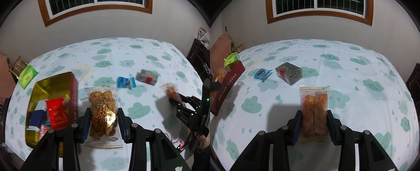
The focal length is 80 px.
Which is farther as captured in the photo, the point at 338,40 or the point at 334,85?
the point at 338,40

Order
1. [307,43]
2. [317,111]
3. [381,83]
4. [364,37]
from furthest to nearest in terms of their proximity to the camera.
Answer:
1. [364,37]
2. [307,43]
3. [381,83]
4. [317,111]

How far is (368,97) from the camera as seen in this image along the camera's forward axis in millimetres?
144

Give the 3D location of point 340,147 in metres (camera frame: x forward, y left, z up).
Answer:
(0.091, -0.038, -0.081)

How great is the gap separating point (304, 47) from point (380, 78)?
1.039 ft

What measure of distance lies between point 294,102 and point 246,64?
0.336 m

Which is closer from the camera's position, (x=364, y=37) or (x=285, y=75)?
(x=285, y=75)

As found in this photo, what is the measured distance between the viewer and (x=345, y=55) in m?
0.271

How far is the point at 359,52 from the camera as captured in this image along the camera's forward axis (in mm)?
300

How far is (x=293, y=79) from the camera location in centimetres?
16.2

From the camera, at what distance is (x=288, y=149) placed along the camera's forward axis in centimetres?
8.9

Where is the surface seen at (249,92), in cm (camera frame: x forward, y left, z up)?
(15.9, 16.5, -0.4)

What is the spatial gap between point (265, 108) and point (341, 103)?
5.64 inches

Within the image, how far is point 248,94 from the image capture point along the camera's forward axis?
155 mm

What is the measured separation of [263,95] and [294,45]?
30.9 cm

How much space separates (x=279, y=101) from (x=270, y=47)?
1.315ft

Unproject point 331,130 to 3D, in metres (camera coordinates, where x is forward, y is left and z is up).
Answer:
(0.078, -0.020, -0.042)

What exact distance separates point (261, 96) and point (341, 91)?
17.4 centimetres

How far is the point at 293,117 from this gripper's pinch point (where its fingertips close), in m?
0.034

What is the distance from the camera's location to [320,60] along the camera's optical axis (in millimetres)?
238

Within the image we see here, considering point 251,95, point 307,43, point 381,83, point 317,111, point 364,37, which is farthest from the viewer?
point 364,37

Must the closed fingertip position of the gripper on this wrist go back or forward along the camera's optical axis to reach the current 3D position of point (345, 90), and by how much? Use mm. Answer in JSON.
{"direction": "forward", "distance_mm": 30}

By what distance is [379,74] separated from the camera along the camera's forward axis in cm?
20.1

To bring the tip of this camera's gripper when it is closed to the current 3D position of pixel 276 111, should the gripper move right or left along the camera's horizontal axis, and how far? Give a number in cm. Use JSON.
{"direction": "left", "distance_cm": 6.6}

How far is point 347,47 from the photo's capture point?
334 millimetres

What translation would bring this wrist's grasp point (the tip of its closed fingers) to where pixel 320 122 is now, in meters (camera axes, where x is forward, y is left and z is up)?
(-0.026, -0.008, -0.006)

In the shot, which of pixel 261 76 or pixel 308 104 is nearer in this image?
pixel 308 104
